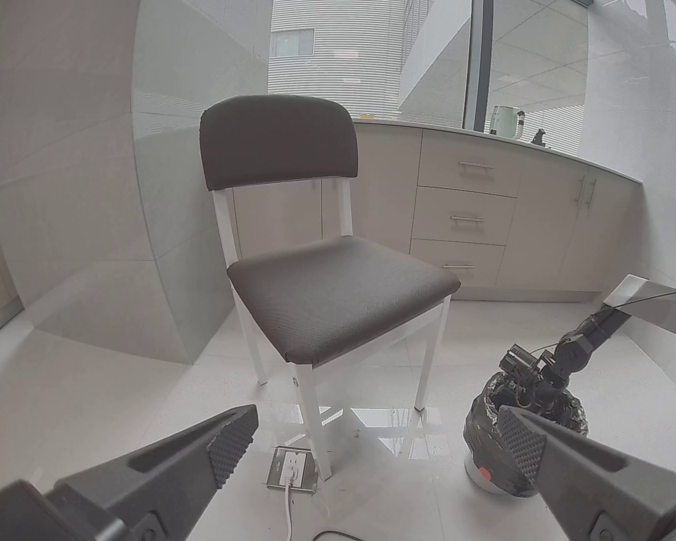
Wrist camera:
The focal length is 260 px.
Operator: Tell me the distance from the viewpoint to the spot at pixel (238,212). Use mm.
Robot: Approximately 1077 mm.
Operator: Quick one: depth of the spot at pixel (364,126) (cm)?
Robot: Approximately 89.3 cm.
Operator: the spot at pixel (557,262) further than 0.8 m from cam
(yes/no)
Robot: Yes.
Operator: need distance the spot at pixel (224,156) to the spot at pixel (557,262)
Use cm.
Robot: Approximately 142.1 cm.
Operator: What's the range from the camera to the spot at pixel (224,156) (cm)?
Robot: Approximately 50.1 cm.
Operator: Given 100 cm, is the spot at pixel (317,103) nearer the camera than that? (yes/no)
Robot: Yes.
